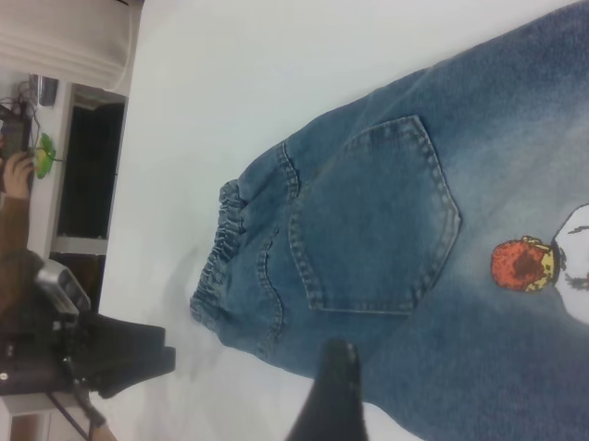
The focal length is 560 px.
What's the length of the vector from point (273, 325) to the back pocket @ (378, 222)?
136 millimeters
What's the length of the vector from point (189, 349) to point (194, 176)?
190 millimeters
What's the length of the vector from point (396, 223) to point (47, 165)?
1521 millimeters
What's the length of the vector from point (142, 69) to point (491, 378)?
648 millimeters
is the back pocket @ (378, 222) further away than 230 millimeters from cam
yep
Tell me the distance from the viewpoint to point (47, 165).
1654 millimeters
